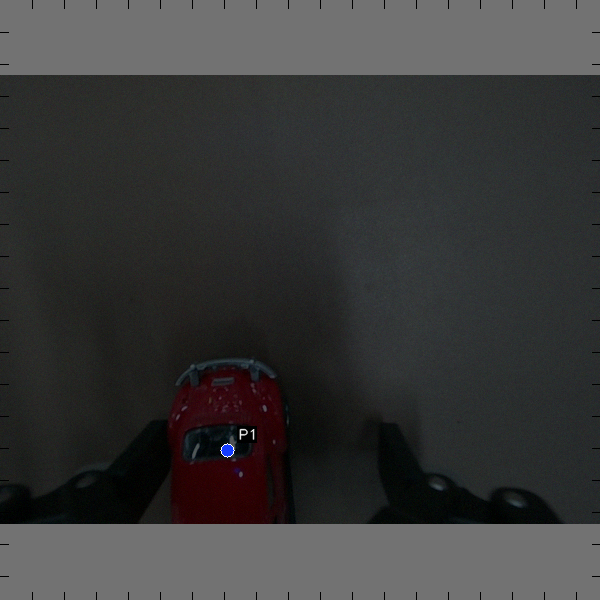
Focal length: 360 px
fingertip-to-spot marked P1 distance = 50 millimeters
